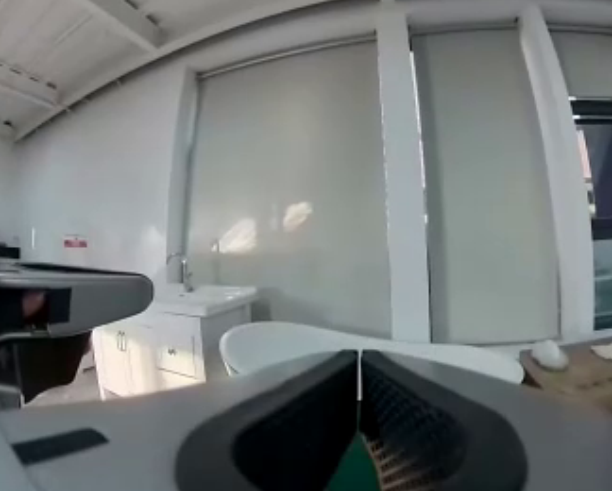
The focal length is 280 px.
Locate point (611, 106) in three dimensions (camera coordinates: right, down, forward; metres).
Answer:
(1.998, -0.884, 1.098)

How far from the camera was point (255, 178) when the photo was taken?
78.23 inches

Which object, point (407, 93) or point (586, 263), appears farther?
point (407, 93)

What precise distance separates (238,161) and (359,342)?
1.477m

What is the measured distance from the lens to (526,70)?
1.297 m

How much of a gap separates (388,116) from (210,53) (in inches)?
61.72

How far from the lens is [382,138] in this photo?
1652 millimetres

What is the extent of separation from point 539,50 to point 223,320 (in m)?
2.439

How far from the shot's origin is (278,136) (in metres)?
1.927

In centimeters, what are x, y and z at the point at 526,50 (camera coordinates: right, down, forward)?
(140.8, -127.3, 125.8)

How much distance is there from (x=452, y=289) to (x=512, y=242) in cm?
45.4

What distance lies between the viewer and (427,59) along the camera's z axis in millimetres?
1543

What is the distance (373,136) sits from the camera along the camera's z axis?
5.491ft

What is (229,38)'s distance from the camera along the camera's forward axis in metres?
1.931

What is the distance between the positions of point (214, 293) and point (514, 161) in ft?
6.495

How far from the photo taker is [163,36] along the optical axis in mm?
2020

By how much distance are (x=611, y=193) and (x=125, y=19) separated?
3790 millimetres

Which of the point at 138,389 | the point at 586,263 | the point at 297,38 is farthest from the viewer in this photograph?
the point at 297,38

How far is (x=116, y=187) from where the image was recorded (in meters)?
2.347

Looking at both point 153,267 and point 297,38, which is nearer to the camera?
point 297,38

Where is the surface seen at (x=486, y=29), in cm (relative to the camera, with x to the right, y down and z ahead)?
(119.8, -148.5, 137.7)

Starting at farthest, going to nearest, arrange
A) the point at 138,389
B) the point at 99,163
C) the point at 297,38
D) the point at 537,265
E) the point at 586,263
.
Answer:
1. the point at 99,163
2. the point at 297,38
3. the point at 138,389
4. the point at 537,265
5. the point at 586,263
